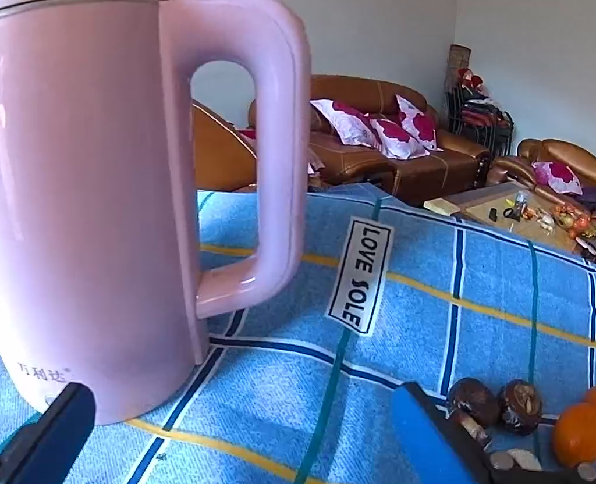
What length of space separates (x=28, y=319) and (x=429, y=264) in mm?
266

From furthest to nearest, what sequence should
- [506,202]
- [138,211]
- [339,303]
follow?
[506,202], [339,303], [138,211]

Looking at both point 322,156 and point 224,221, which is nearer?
point 224,221

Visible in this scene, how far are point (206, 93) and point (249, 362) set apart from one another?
219.5 cm

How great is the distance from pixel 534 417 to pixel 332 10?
298.0 cm

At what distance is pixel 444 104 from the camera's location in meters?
3.775

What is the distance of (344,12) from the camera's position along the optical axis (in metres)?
2.491

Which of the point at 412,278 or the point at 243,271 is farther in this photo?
the point at 412,278

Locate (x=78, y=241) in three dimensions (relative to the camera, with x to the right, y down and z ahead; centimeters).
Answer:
(-8.4, -0.2, 11.9)

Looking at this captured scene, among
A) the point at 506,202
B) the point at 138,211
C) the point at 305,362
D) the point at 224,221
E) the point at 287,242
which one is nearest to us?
the point at 138,211

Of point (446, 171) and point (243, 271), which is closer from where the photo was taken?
point (243, 271)

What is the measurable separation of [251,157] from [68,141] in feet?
2.820

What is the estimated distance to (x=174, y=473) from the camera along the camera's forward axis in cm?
13.6

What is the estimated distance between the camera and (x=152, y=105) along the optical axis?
125mm

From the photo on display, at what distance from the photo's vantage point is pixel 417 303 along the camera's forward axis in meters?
0.246

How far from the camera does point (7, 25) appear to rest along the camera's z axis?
0.232 ft

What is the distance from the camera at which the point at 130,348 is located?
0.152 meters

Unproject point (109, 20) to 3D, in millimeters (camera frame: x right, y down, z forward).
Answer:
(-60, -80, 94)

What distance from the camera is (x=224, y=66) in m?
2.074

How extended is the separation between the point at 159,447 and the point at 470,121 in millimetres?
3969

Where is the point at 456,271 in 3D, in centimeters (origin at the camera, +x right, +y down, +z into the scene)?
(12.8, 2.0, 26.6)

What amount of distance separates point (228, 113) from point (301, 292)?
2229 mm

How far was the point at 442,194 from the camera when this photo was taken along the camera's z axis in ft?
8.216
